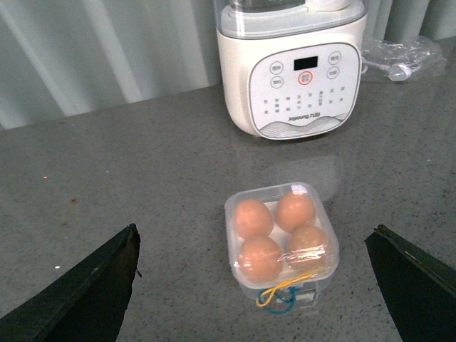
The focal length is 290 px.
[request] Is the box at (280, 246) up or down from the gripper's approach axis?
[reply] down
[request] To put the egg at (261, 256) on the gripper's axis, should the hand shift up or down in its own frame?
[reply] down
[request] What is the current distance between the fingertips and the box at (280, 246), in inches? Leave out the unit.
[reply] 7.1
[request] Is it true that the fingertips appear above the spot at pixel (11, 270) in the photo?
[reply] yes
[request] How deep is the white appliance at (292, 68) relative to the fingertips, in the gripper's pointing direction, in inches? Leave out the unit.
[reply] 12.3
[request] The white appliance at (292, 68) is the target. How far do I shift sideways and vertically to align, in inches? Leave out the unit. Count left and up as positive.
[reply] [-3.0, 0.2]
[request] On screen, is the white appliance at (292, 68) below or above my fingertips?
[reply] above
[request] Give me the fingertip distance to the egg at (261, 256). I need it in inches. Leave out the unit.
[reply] 6.4
